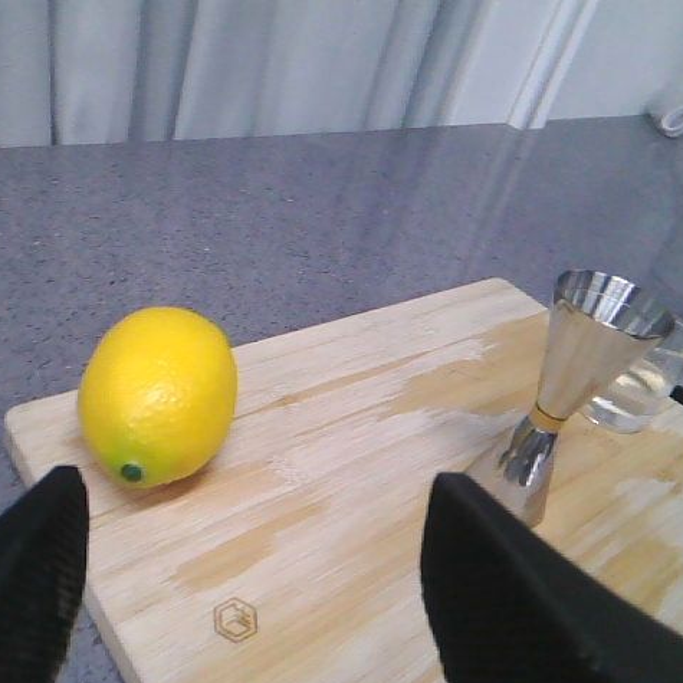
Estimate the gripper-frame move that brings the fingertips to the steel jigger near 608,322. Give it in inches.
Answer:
5.8 in to the right; 1.4 in down; 7.1 in forward
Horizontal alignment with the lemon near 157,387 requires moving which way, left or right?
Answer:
left
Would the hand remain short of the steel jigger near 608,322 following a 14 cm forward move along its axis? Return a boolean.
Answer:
true
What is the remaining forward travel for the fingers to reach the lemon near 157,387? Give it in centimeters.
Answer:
15.2 cm
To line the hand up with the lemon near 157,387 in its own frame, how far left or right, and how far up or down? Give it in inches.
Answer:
1.5 in to the left; 2.0 in down
